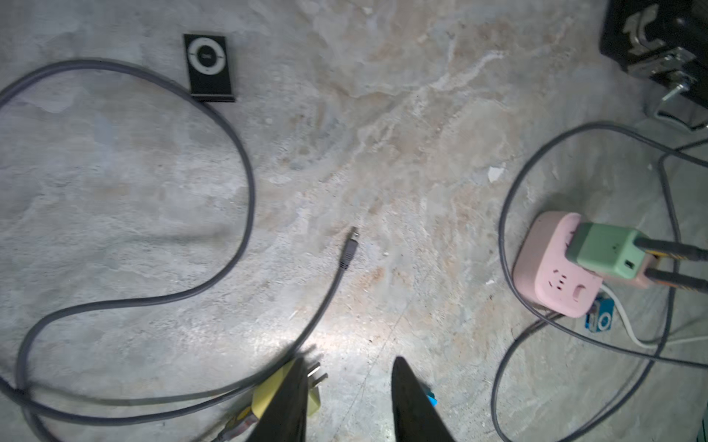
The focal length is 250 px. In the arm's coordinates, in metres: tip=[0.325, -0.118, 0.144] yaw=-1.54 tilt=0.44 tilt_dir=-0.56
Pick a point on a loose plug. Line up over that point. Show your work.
Loose plug: at (351, 245)
Spot straight below the gripper: (310, 269)
Error right in the picture ≈ 0.036 m
Error up in the picture ≈ 0.020 m
Picture right, in the arm's axes = (cos(yaw), sin(yaw)) = (cos(-1.54), sin(-1.54)) = (0.031, -1.000)
Picture up, in the arm's axes = (-sin(yaw), cos(yaw)) = (1.000, 0.031)
Move = error right × picture right + error up × picture up = 0.036 × (0.031, -1.000) + 0.020 × (1.000, 0.031) = (0.021, -0.035) m
Goal = tip + move = (0.325, -0.118) + (0.021, -0.035) = (0.346, -0.153) m
Distance to move = √(0.021² + (-0.035)²) = 0.041 m
Lined up before the move (within 0.02 m)? 0.041 ≥ 0.02, so no
